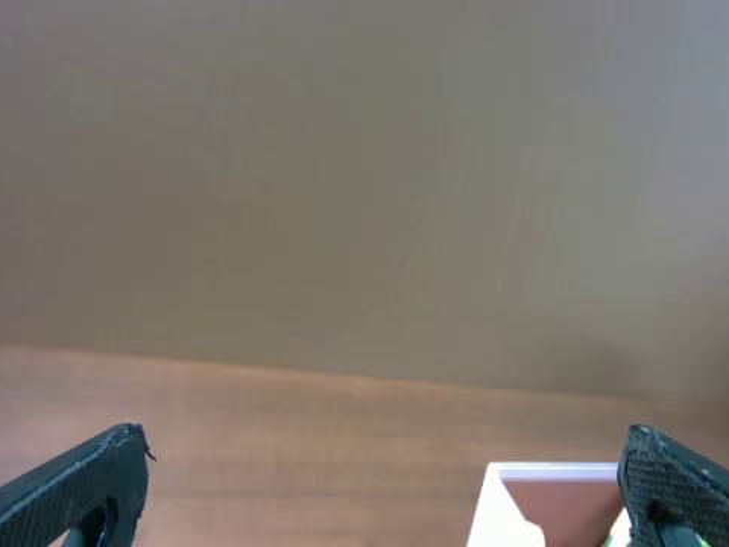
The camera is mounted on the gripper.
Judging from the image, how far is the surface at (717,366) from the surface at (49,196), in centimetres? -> It's about 93.3cm.
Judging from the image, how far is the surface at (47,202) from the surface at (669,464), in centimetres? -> It's about 63.9cm.
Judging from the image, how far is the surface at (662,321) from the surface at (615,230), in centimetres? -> It's about 16.7cm.
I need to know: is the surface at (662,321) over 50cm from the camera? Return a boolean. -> true
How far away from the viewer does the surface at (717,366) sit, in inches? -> Estimated at 28.4in.
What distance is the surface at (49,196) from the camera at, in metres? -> That's 0.561m.
